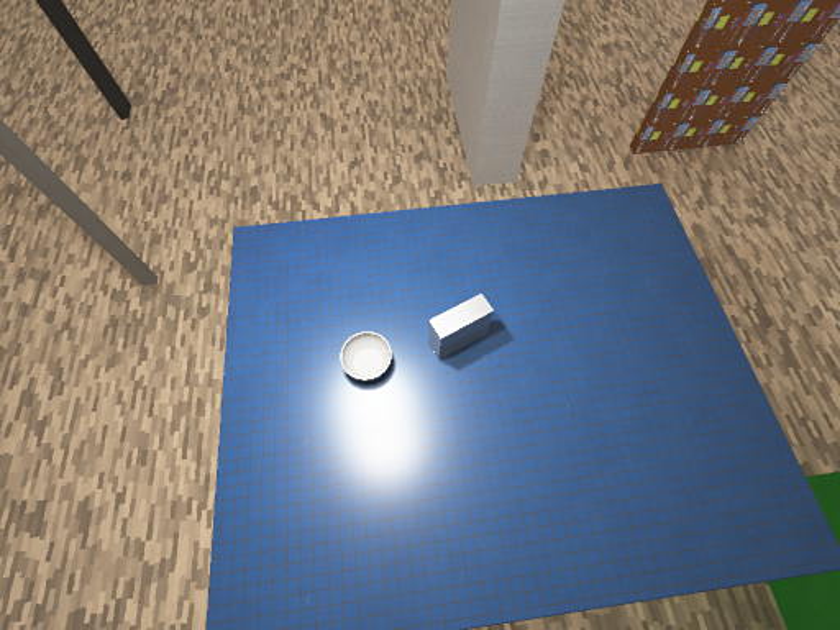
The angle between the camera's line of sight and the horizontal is 63 degrees.
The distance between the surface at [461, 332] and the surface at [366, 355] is 0.19m.
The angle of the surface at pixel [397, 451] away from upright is 90 degrees.
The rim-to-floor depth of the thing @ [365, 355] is 0.03m.
